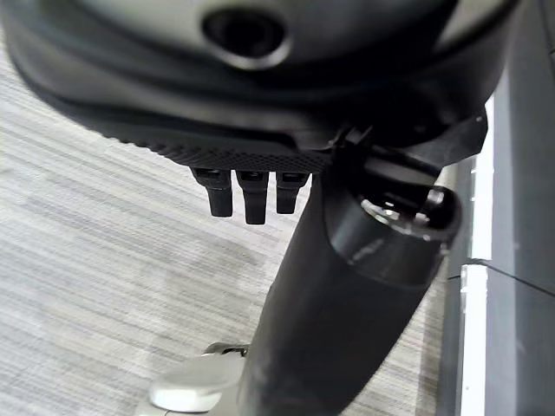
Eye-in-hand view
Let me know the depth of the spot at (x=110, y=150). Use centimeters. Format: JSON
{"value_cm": 68.2}

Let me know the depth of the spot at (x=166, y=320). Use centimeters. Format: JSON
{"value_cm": 57.5}

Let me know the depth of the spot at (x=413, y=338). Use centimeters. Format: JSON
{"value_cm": 67.6}

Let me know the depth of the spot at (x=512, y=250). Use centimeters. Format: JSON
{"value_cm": 61.6}

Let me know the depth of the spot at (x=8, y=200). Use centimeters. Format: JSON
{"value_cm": 60.0}

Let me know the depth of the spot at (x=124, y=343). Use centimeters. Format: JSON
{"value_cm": 54.5}

